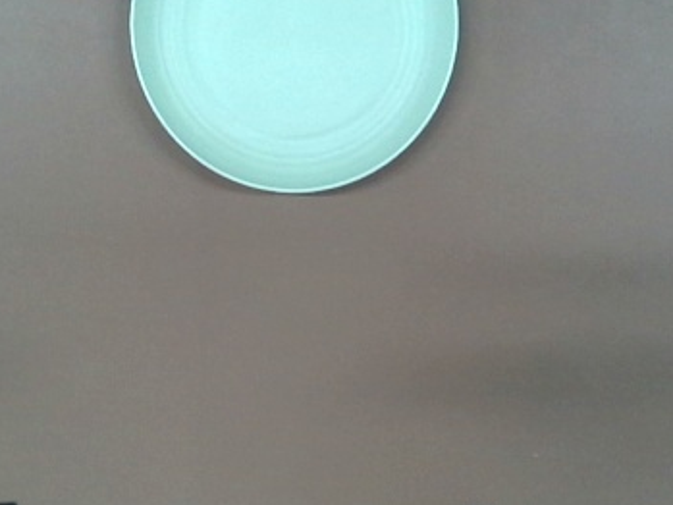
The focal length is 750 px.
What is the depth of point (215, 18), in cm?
52.9
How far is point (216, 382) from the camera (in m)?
0.59
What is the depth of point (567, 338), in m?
0.58
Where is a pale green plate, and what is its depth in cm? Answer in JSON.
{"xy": [294, 20], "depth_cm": 53.0}
